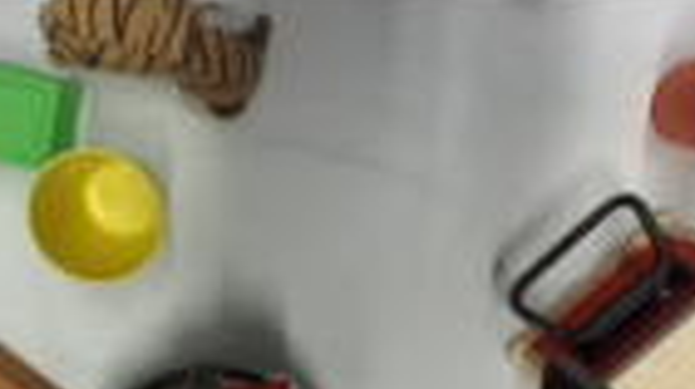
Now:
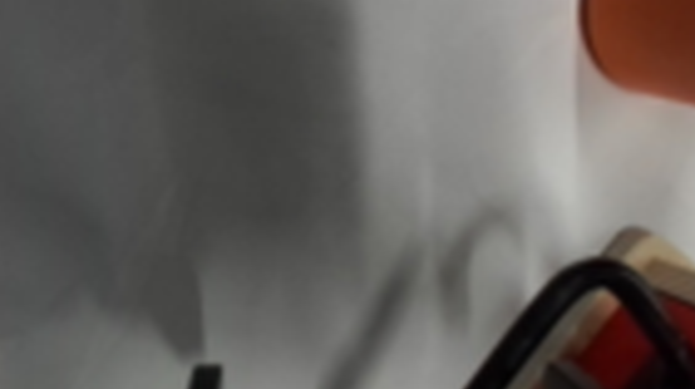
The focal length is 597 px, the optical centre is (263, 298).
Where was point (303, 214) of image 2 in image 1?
[510, 165]
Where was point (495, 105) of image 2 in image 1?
[604, 137]
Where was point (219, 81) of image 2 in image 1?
[492, 106]
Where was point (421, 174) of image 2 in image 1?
[565, 160]
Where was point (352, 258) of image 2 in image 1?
[526, 189]
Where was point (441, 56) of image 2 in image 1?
[584, 112]
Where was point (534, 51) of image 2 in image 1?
[627, 118]
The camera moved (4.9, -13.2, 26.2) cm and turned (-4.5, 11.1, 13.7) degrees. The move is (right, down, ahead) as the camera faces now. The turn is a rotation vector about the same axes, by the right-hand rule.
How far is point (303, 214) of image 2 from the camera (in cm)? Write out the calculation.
Same point in image 1: (510, 165)
Lens distortion: small
Without the rotation = (510, 165) rotated by (4.5, -11.1, -13.7) degrees = (346, 83)
Shift in y = 83 − 214 = -131 px
Pixels from centre = 83 − 298 = -215 px
Depth = (focal length × move down − pixels from centre × move ahead) / shift = (597 × (-13.2) − (-215) × 26.2) / (-131) = (-7880.4 − (-5633)) / (-131) = -2247.4 / (-131) = 17.2 cm
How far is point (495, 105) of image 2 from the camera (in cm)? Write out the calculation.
Same point in image 1: (604, 137)
Lens distortion: small
Without the rotation = (604, 137) rotated by (4.5, -11.1, -13.7) degrees = (423, 41)
Shift in x = 423 − 495 = -72 px
Pixels from centre = 423 − 263 = 160 px
Depth = (focal length × move right − pixels from centre × move ahead) / shift = (597 × 4.9 − 160 × 26.2) / (-72) = (2925.3 − 4192) / (-72) = -1266.7 / (-72) = 17.6 cm
